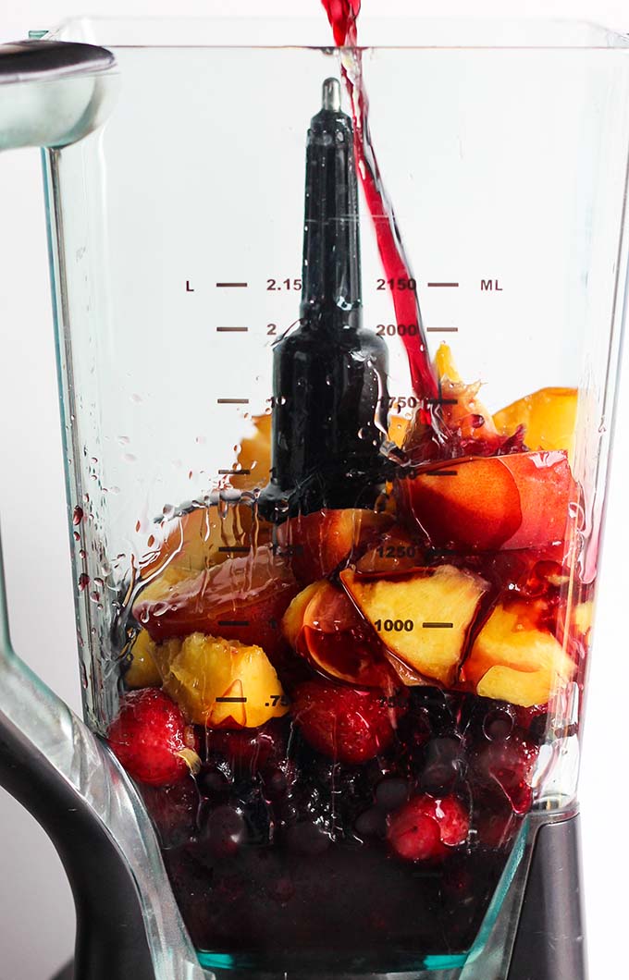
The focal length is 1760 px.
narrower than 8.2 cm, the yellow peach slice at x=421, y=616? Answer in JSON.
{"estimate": true}
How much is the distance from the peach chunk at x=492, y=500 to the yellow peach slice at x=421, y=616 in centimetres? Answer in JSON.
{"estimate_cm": 3.3}
